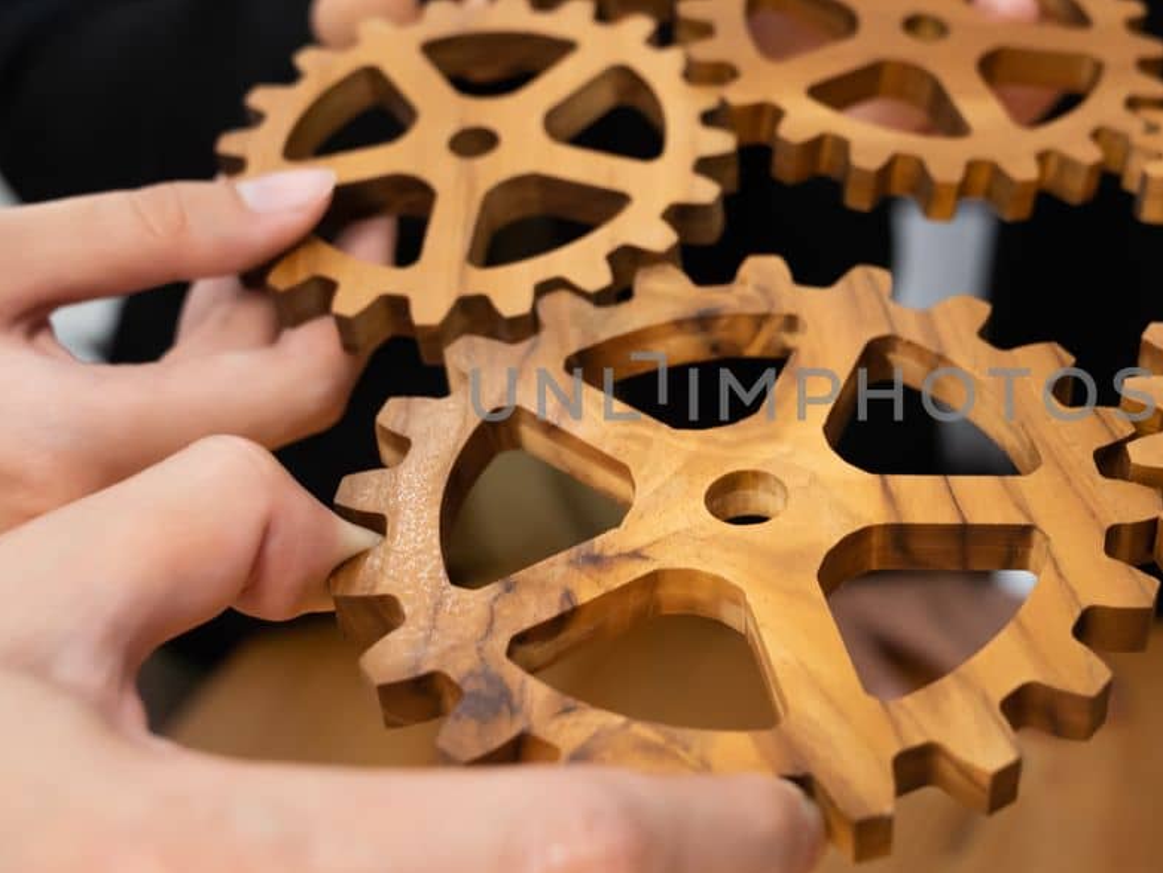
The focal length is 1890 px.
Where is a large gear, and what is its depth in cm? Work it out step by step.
Position in the image: (751, 537)
Endpoints: (344, 509), (1144, 551)
Size in pixels = √((1144 − 344)² + (551 − 509)²) = 801 px
Real size ≈ 10.0 cm
Distance from the camera = focal length × real size ÷ size in pixels = 1890 × 10.0 ÷ 801 = 23.6 cm
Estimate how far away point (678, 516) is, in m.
0.237
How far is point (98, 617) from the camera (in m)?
0.199
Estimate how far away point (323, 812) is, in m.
0.174
